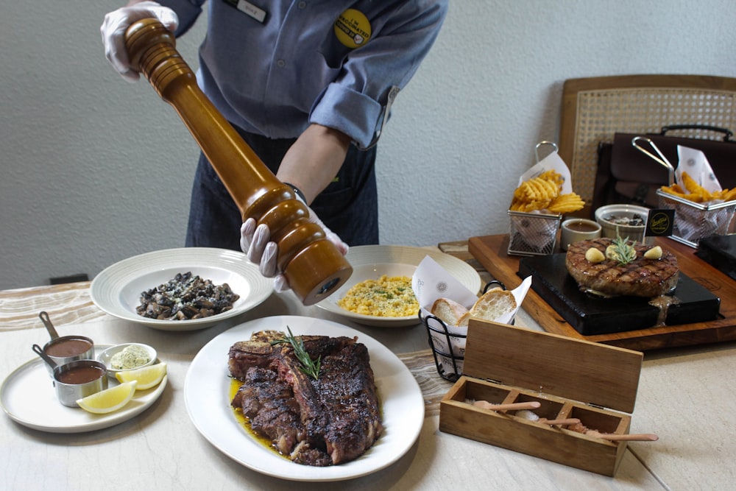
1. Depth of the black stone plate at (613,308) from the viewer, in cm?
134 cm
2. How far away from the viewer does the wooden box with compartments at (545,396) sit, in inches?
45 in
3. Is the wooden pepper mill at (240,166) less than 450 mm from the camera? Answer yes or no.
no
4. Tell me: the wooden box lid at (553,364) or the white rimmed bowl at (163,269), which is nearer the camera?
the wooden box lid
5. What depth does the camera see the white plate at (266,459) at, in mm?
1050 mm
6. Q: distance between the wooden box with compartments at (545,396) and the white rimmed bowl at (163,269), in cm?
66 cm
